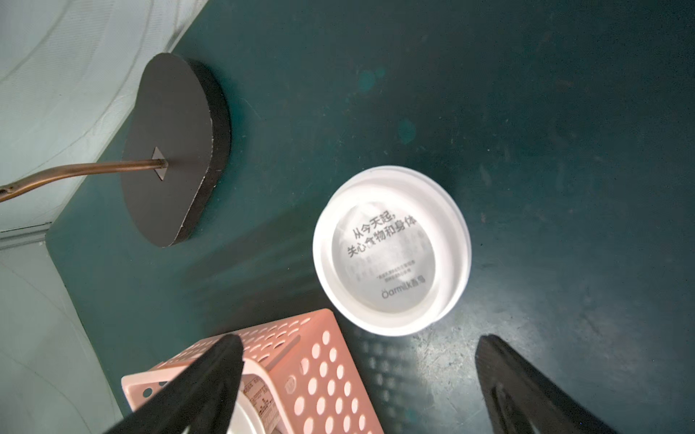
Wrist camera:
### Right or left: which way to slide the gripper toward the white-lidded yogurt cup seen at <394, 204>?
Right.

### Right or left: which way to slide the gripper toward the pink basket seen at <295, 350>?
Left.

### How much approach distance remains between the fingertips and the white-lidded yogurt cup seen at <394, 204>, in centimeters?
Approximately 2.3 cm.

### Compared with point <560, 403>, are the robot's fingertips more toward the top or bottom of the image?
Top.

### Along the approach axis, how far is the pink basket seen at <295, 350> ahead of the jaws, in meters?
Approximately 0.049 m.

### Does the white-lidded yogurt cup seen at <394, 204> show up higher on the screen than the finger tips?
Yes.

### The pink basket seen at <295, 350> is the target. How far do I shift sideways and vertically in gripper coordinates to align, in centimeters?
Left 4.2 cm, down 6.8 cm.

